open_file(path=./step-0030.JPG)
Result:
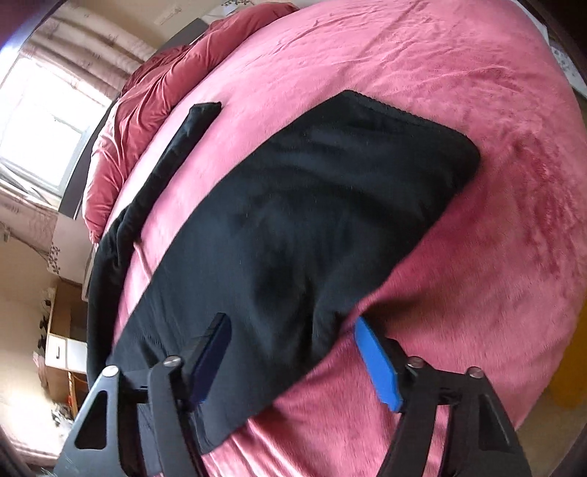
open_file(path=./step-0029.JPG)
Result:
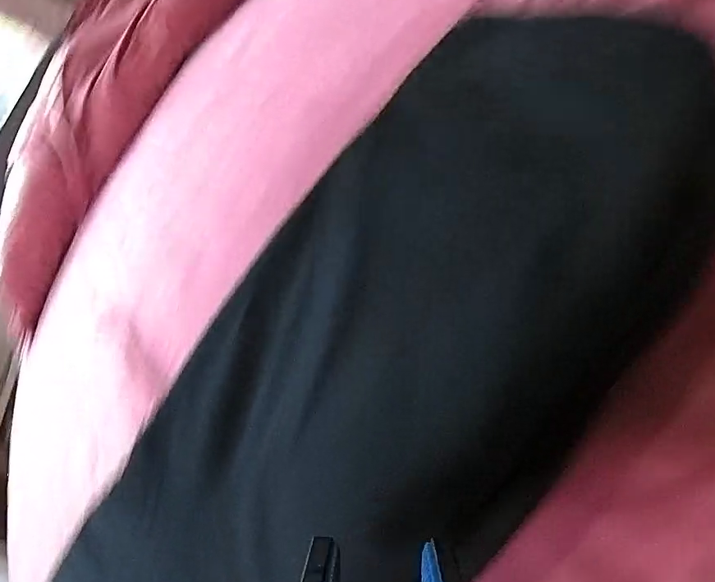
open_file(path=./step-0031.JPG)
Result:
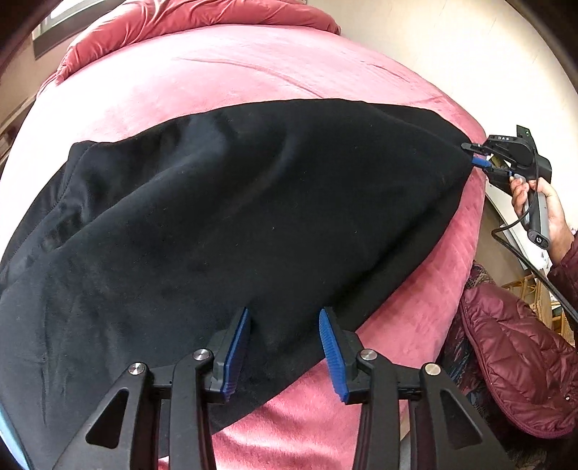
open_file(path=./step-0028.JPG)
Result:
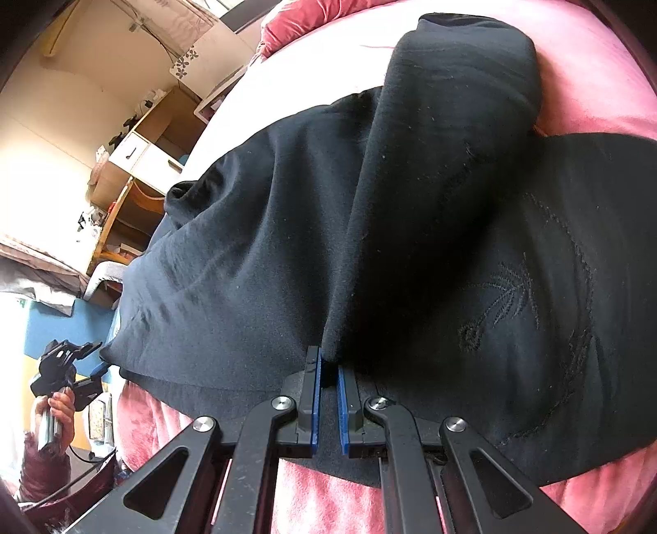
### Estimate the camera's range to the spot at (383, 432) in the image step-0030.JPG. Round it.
About 0.08 m

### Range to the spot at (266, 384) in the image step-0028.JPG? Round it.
About 0.14 m

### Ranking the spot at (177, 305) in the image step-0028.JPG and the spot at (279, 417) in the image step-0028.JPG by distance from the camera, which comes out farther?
The spot at (177, 305) in the image step-0028.JPG

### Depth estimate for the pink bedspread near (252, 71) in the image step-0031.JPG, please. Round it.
About 0.30 m

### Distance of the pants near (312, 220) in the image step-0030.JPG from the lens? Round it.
About 0.13 m

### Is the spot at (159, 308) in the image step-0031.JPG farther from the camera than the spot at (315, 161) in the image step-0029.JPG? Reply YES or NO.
NO

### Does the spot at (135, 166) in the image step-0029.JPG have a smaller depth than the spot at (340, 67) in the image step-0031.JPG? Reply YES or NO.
NO

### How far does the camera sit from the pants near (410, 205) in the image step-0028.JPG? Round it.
About 0.10 m

